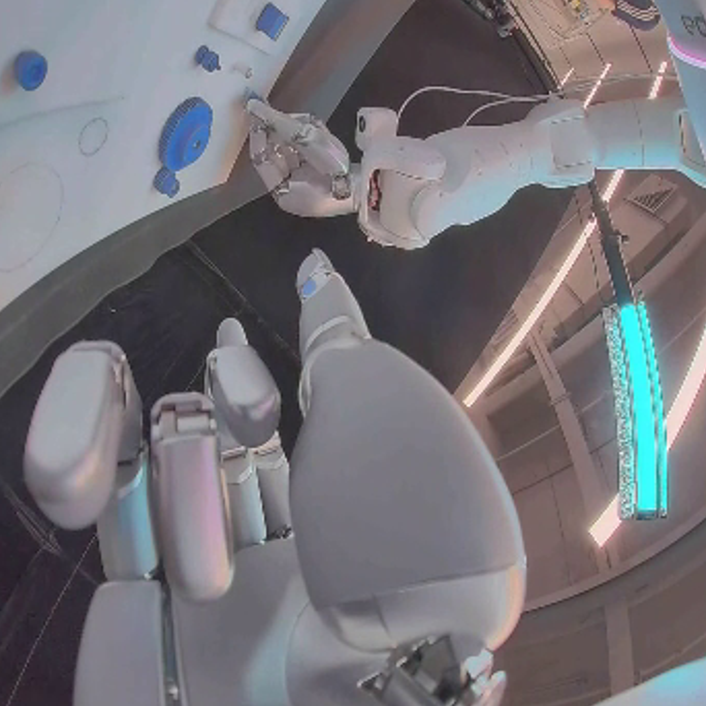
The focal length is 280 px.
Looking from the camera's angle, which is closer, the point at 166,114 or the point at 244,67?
the point at 166,114

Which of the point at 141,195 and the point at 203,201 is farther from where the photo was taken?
the point at 203,201

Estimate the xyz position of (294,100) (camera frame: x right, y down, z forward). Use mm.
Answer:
(-84, -330, 379)

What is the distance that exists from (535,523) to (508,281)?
197.2cm

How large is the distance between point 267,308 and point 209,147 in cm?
68.3

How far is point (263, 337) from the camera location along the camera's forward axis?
2.905 ft

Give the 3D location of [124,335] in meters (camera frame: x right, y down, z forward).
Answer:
(-0.555, -0.042, 0.538)

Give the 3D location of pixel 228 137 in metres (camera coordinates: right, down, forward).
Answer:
(-0.148, -0.219, 0.287)

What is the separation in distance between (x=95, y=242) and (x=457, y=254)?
1.25 meters

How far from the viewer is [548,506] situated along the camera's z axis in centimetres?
211.2

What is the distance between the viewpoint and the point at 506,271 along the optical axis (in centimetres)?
125.5

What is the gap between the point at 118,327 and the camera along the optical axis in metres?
0.52

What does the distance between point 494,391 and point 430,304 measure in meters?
2.29

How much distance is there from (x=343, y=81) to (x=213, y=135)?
0.41 metres

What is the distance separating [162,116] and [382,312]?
1.07 meters

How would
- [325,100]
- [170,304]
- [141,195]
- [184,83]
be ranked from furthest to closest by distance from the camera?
1. [170,304]
2. [325,100]
3. [141,195]
4. [184,83]

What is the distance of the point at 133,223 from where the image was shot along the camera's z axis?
0.22m

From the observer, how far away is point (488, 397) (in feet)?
9.98

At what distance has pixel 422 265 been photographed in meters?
1.17

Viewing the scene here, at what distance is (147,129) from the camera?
0.16 m

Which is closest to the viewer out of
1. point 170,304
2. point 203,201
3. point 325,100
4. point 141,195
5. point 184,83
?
point 184,83

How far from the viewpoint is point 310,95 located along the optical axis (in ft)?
1.39

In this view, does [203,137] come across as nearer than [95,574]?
Yes
